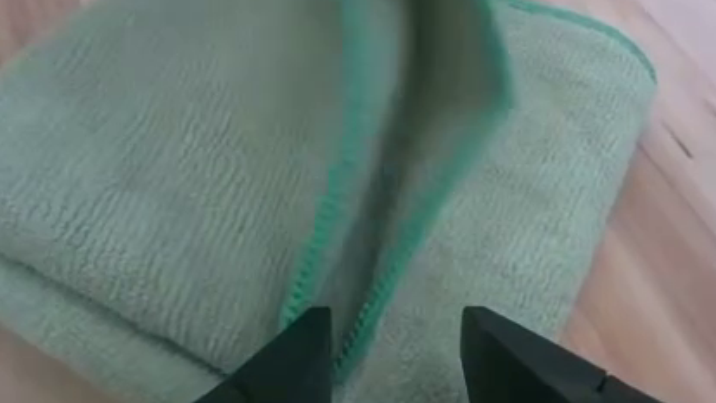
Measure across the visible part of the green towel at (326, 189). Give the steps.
True size: about 14.2 cm
Edges: (69, 20), (550, 337)
Size in pixels = sqrt((550 - 69)^2 + (337 - 20)^2) = 576 px
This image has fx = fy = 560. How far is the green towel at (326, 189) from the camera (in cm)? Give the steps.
Depth = focal length * true size / size in pixels = 560 * 14.2 / 576 = 13.8 cm
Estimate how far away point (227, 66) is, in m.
0.143
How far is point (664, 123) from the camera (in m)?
0.203
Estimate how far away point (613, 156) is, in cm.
16.5
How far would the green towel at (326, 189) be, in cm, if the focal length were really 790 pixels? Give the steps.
Depth = focal length * true size / size in pixels = 790 * 14.2 / 576 = 19.5 cm
